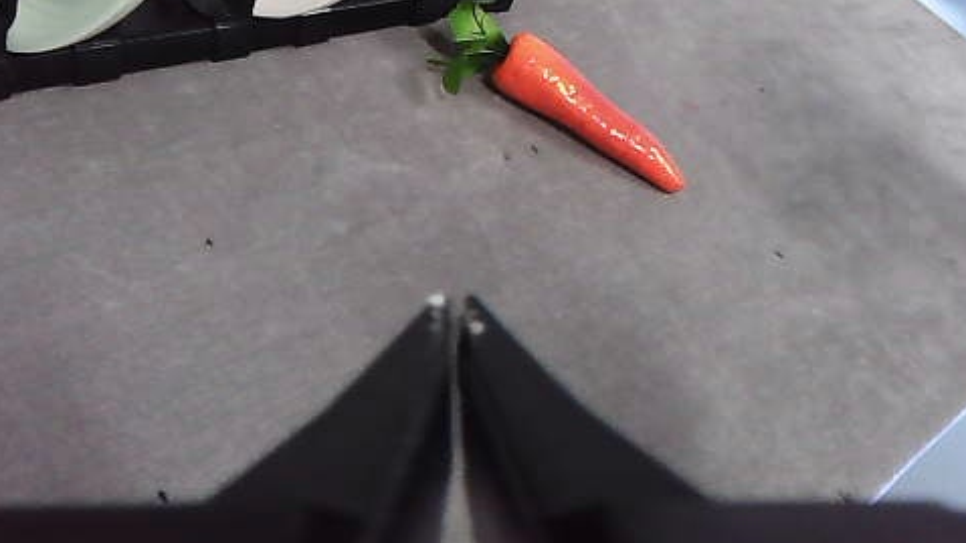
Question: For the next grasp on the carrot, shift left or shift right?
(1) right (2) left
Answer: (1)

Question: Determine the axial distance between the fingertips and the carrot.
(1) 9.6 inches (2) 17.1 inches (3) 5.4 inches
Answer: (2)

